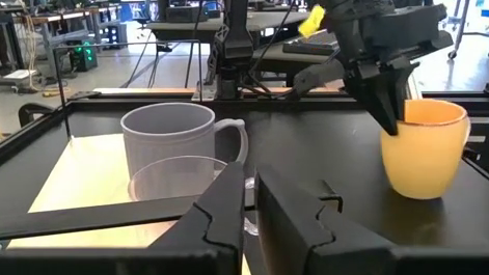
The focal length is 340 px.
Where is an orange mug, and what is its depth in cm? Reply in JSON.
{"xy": [422, 153], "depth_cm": 37.1}
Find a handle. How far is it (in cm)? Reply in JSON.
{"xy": [226, 122], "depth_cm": 33.2}
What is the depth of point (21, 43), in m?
4.35
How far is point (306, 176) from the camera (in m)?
0.47
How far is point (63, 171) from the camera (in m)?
0.41
